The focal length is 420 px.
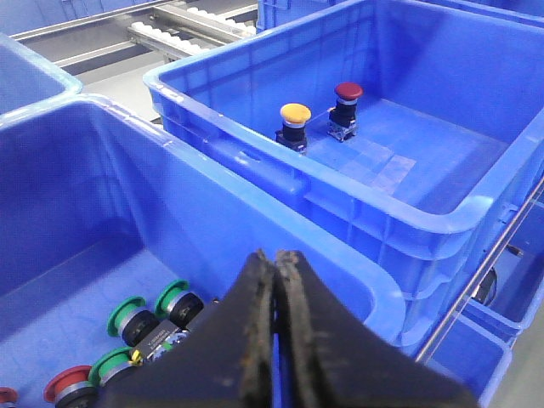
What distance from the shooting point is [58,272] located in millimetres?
417

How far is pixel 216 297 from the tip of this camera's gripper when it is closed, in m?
0.270

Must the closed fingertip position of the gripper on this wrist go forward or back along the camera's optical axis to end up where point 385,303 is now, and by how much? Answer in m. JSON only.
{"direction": "forward", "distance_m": 0.090}

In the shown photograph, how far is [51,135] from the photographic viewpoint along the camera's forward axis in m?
0.360

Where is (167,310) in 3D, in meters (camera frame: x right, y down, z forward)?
(-0.090, 0.105, 0.358)

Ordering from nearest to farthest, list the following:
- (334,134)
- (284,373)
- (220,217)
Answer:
1. (284,373)
2. (220,217)
3. (334,134)

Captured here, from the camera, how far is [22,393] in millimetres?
325

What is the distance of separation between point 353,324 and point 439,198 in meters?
0.477

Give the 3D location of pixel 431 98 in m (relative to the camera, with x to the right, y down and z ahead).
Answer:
(0.240, -0.135, 0.639)

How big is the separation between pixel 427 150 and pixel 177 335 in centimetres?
43.1

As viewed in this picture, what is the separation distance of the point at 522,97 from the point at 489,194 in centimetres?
35.8

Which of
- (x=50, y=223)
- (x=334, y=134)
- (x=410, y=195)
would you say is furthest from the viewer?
(x=334, y=134)

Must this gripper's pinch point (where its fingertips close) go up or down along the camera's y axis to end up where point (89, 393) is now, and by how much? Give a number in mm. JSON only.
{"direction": "down", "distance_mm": 110}

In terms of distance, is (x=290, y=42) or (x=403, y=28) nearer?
(x=290, y=42)

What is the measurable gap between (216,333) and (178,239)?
317 mm

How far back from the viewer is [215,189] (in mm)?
290

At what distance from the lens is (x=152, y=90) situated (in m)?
0.398

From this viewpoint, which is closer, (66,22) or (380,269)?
(380,269)

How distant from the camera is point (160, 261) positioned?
0.434 meters

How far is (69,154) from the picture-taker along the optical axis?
381 mm

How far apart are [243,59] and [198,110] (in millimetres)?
142

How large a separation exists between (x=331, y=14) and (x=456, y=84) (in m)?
0.206

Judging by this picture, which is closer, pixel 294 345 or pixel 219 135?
pixel 294 345

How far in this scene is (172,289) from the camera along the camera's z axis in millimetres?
370

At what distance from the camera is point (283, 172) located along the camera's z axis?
315 mm

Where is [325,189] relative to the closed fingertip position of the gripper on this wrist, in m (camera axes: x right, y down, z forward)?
(0.037, -0.031, 0.177)

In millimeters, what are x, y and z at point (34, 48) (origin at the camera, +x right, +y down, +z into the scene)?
(-456, -266, 810)
